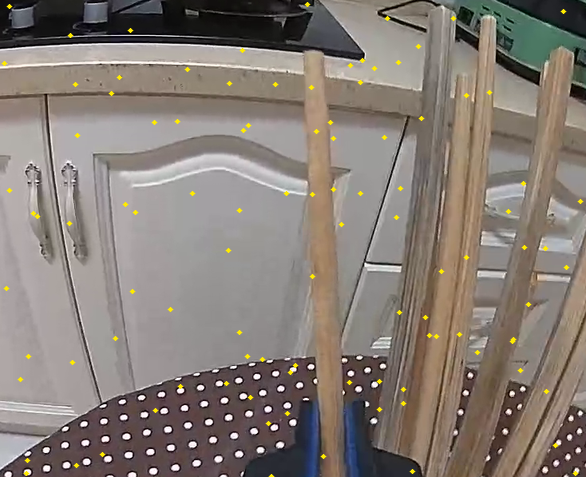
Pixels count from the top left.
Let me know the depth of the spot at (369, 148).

21.4 inches.

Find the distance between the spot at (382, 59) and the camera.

22.4 inches.

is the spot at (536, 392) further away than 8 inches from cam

Nope.

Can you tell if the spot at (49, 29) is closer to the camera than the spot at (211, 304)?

Yep.

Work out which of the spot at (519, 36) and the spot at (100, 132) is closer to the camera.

The spot at (100, 132).

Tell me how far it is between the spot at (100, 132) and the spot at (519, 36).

23.2 inches.

